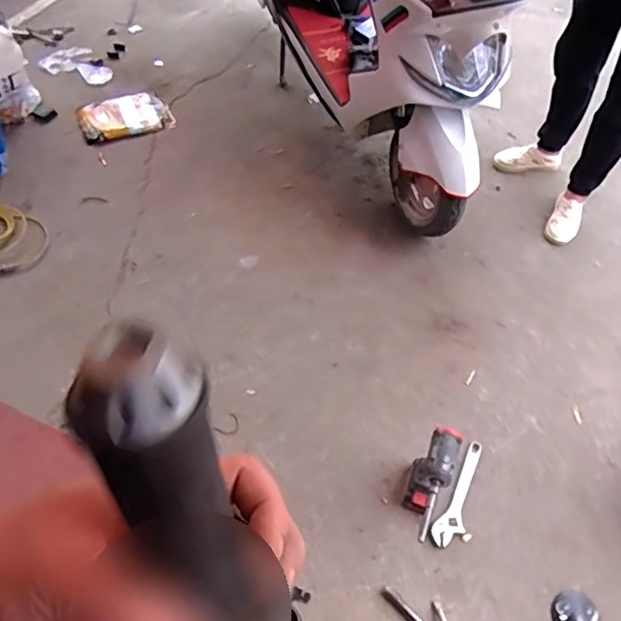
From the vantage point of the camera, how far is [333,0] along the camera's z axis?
1465mm

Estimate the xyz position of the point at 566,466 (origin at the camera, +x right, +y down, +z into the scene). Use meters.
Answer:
(0.620, 0.376, 1.357)

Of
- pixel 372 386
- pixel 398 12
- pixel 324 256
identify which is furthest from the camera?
pixel 324 256

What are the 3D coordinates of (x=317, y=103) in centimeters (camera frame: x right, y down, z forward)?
(2.2, -68.0, 184.7)

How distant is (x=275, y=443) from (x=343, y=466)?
17.7 cm

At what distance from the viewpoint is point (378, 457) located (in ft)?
4.514

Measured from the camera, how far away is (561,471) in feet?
4.440

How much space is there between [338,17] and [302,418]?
1063 millimetres

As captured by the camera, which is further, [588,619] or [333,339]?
[333,339]

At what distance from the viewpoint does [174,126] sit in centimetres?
180.4

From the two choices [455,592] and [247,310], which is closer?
[455,592]

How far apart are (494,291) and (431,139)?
468 mm

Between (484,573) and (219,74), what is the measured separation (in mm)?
1700

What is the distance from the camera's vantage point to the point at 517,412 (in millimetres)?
1423

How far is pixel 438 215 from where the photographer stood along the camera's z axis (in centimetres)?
152.4

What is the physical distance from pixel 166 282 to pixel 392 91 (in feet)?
2.568

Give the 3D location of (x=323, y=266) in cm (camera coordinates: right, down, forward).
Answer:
(3.8, -12.7, 163.0)

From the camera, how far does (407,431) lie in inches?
55.18

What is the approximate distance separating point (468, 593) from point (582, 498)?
36.1 cm

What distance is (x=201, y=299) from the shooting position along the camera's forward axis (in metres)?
1.575

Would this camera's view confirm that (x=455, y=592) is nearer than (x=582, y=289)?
Yes

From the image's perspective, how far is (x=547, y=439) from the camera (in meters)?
1.391

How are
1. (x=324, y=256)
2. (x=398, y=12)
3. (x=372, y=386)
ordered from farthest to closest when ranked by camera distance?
(x=324, y=256), (x=372, y=386), (x=398, y=12)
